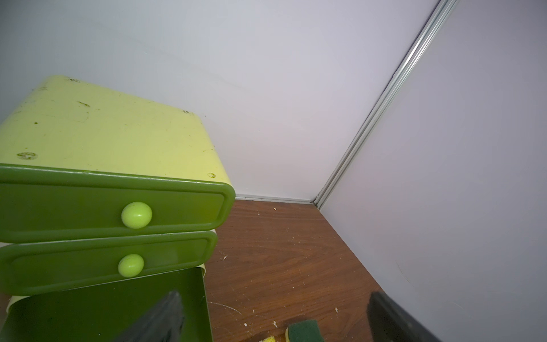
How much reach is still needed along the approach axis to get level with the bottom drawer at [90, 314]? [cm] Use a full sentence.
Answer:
The forward distance from the fingertips along the approach axis to the bottom drawer at [90, 314] is 8.1 cm.
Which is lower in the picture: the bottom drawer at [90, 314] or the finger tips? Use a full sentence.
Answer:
In the picture, the bottom drawer at [90, 314] appears lower than the finger tips.
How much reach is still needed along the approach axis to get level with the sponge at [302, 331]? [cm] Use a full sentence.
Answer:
The forward distance from the fingertips along the approach axis to the sponge at [302, 331] is 12.7 cm.
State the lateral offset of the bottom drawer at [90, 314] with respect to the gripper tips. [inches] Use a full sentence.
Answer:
Lining my fingers up with the bottom drawer at [90, 314] takes a sideways move of 9.1 in left.
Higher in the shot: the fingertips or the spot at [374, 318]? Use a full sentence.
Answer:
In the shot, the fingertips appear higher than the spot at [374, 318].
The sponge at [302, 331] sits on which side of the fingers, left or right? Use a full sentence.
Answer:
Relative to the gripper, the sponge at [302, 331] is on the right.
